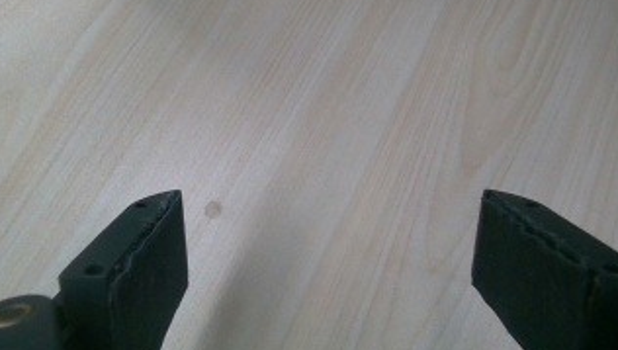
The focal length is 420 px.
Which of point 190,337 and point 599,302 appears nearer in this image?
point 599,302

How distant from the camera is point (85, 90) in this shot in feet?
0.512

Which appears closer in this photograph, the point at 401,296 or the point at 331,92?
the point at 401,296

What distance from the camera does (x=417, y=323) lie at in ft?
0.489

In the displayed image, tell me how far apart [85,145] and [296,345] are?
103mm

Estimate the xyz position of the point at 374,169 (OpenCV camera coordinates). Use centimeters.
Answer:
(2.5, -0.2, 16.5)

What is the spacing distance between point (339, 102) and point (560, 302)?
120 millimetres

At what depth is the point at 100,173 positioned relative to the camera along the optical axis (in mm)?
148

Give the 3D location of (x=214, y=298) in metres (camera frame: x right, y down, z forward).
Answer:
(-0.032, 0.042, 0.141)

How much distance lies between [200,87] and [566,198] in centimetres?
15.2

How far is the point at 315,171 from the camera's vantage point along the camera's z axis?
161 mm

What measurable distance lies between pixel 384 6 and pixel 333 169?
0.263 feet

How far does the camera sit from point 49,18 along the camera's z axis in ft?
0.536

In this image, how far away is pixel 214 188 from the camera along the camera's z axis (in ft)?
0.501

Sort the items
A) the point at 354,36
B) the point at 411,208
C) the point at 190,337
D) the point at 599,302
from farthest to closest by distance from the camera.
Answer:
the point at 354,36 > the point at 411,208 > the point at 190,337 > the point at 599,302

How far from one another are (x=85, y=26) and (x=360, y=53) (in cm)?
11.2

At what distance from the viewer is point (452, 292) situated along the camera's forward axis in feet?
0.508

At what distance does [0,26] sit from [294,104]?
0.118 metres

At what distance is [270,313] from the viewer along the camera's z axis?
14.2cm

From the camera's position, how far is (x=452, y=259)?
159 millimetres

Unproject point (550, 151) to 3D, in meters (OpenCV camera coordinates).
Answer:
(0.100, -0.010, 0.180)

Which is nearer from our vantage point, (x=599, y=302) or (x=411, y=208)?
(x=599, y=302)

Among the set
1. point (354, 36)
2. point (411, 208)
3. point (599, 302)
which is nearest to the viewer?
point (599, 302)
